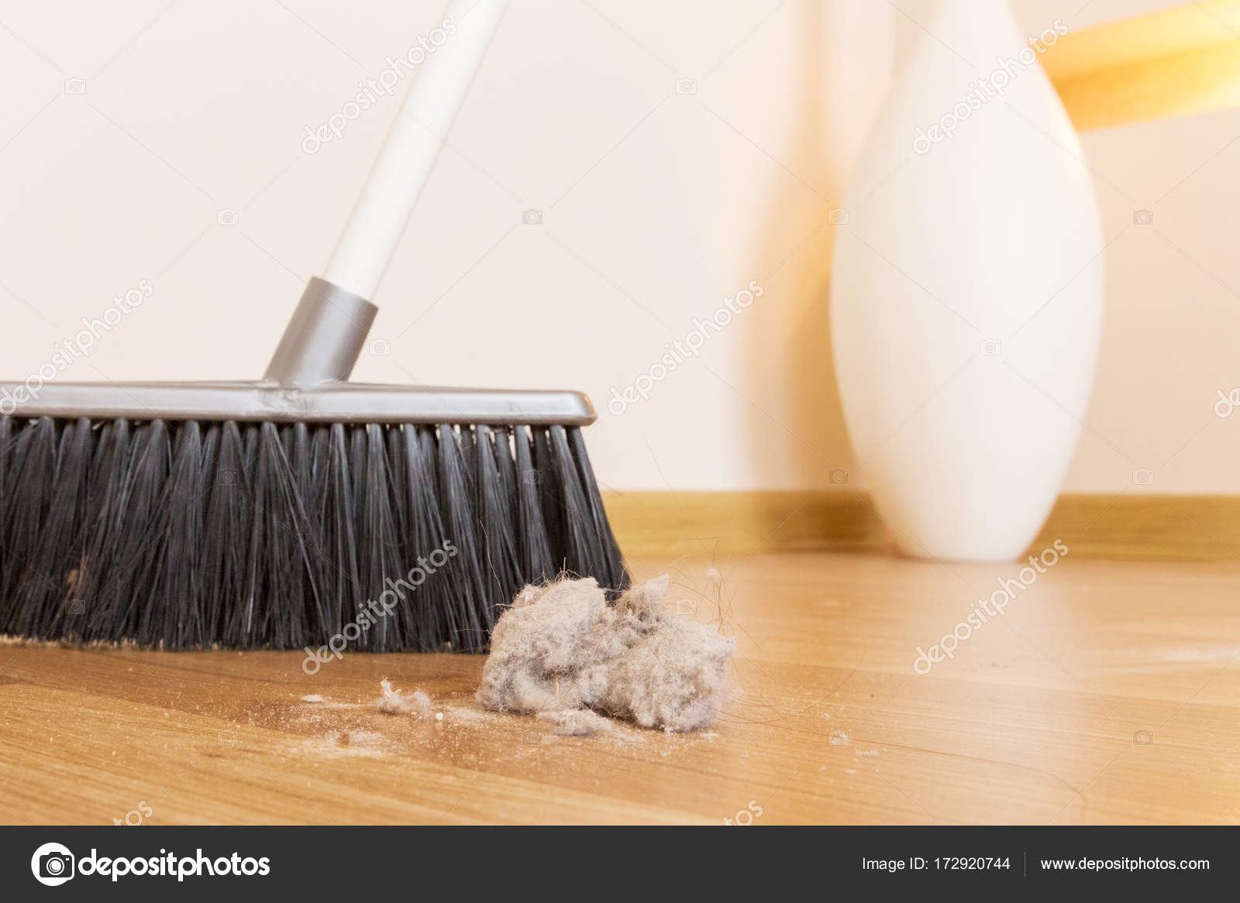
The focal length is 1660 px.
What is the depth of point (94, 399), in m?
0.673
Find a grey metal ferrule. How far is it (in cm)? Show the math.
Pixel: (322, 336)
Opposite edges: (283, 384), (355, 295)
Span in the image = sqrt((355 - 283)^2 + (384 - 295)^2) = 114 px
Physical span: about 5.0 cm
Depth = focal length * physical span / span in the image = 1660 * 5.0 / 114 = 72.8 cm
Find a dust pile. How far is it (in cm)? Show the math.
Pixel: (604, 659)
Opposite edges: (493, 649), (725, 669)
Span in the image = sqrt((725 - 493)^2 + (669 - 649)^2) = 233 px
Physical span: about 7.4 cm
Depth = focal length * physical span / span in the image = 1660 * 7.4 / 233 = 52.7 cm
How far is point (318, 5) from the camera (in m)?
0.991
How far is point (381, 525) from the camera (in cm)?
67.4
